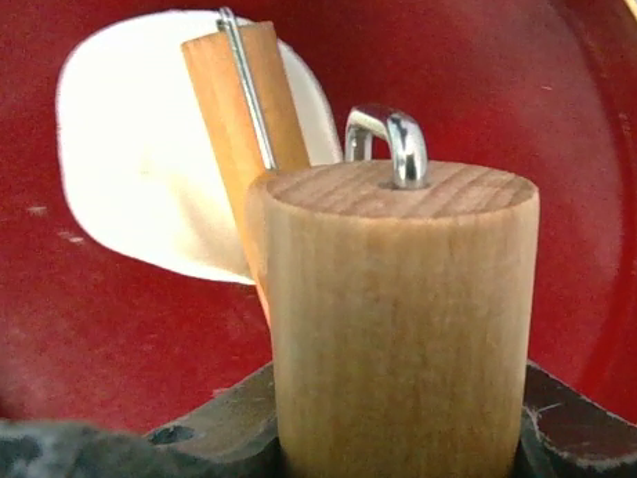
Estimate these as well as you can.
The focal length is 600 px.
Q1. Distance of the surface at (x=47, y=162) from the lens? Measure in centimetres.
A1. 22.0 centimetres

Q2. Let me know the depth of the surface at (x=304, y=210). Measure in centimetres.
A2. 6.9 centimetres

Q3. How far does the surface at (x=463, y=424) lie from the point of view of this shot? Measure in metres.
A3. 0.071 metres

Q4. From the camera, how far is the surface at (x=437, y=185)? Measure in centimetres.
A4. 8.1 centimetres

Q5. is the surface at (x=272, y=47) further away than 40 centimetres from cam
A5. no

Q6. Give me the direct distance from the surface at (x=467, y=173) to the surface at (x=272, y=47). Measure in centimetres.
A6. 12.0 centimetres

